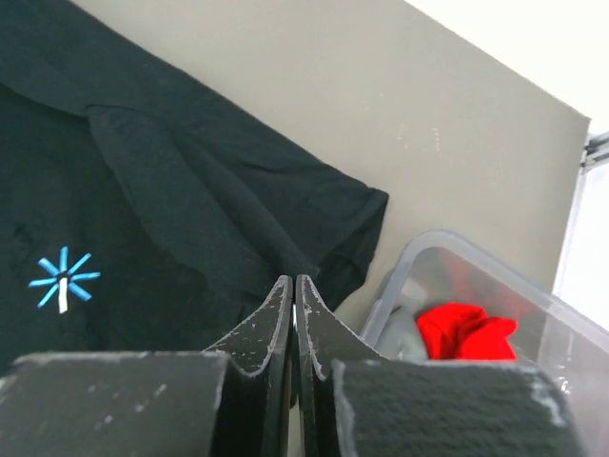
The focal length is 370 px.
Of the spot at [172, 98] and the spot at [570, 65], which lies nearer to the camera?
the spot at [172, 98]
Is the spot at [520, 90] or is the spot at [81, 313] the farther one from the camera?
the spot at [520, 90]
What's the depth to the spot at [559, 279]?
462 millimetres
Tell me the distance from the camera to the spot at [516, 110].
484 millimetres
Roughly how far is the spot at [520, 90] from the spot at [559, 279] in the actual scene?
252 millimetres
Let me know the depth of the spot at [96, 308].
316 millimetres
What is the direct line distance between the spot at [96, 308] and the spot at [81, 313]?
12 millimetres
